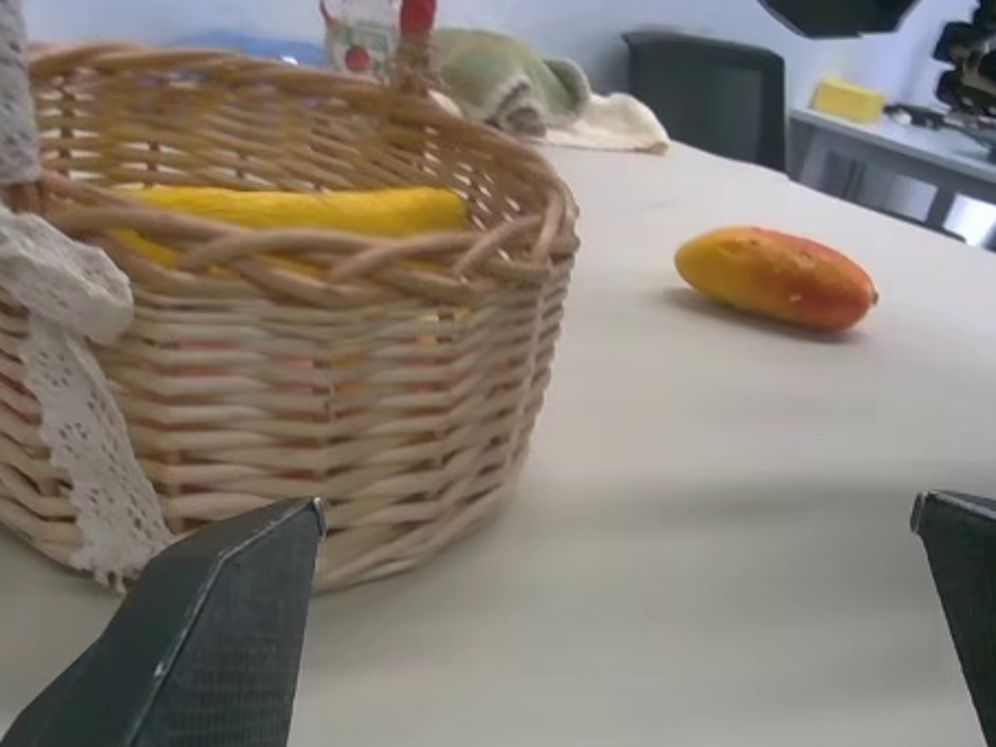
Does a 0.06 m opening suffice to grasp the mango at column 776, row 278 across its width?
Yes
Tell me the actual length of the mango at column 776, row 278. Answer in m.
0.110 m
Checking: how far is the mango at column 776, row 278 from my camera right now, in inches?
18.0 in
